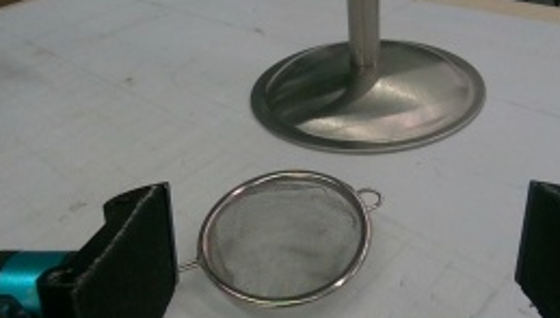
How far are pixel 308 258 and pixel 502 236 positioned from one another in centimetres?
8.1

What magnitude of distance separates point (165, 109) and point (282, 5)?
19.8cm

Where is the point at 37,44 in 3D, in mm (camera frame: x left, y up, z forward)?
(227, 107, 457)

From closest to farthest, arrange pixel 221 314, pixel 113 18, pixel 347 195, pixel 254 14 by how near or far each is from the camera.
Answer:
pixel 221 314 < pixel 347 195 < pixel 254 14 < pixel 113 18

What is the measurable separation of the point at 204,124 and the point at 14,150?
0.396 feet

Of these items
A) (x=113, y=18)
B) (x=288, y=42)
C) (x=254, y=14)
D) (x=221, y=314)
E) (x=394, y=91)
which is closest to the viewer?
(x=221, y=314)

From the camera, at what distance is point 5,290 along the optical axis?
0.241 ft

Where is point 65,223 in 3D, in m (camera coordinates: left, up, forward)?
(0.105, -0.032, 0.234)

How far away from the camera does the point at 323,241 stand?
0.201 m

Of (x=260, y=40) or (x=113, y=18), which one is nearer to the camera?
(x=260, y=40)

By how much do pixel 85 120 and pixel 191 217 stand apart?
5.50 inches

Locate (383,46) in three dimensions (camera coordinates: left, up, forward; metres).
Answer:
(-0.073, 0.078, 0.333)

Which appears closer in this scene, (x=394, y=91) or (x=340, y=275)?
(x=340, y=275)

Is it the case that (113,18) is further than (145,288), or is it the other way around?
(113,18)

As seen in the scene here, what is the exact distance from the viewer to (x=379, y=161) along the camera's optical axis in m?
0.243

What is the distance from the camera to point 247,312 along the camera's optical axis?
6.90 inches

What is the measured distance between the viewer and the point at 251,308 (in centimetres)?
17.7

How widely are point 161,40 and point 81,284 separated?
15.30 inches

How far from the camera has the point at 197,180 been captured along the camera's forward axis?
249mm

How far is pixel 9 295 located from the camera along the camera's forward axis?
0.073 metres

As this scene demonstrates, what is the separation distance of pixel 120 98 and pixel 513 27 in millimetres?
296

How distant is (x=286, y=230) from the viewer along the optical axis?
0.209m

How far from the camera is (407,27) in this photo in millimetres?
381
